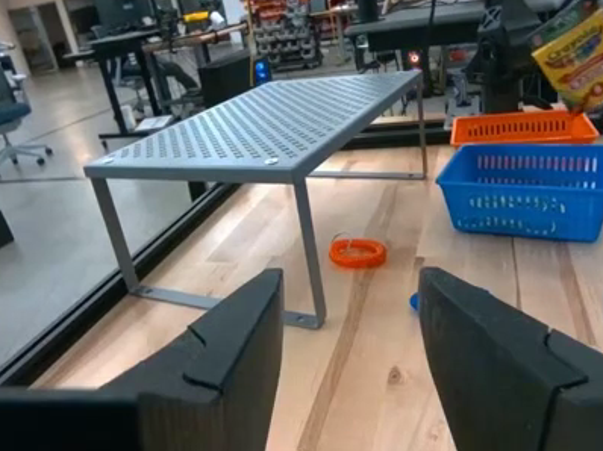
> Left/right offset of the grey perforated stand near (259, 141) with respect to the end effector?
left 2.1 inches
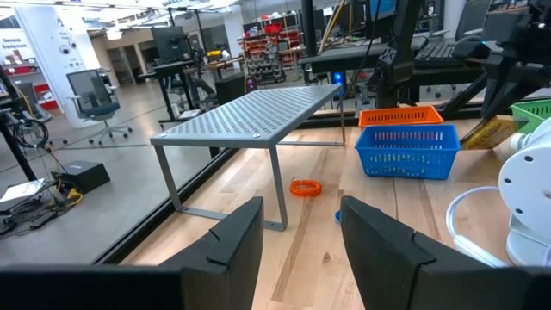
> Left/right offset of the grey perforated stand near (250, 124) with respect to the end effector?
left 2.1 inches
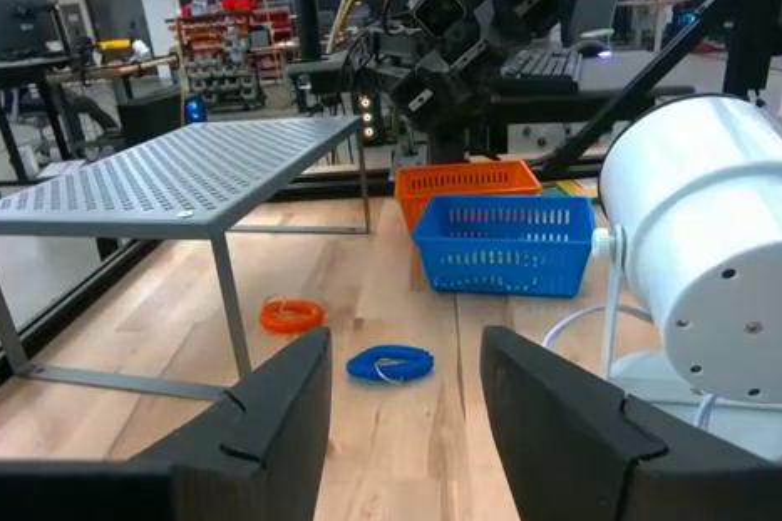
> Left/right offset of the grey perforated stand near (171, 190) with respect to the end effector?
left 5.8 inches
